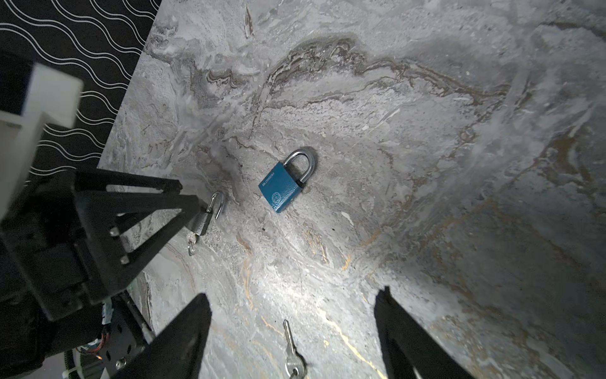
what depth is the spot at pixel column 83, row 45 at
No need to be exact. 17in
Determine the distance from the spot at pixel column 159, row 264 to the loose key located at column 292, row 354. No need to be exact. 9in
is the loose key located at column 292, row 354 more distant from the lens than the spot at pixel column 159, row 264 no
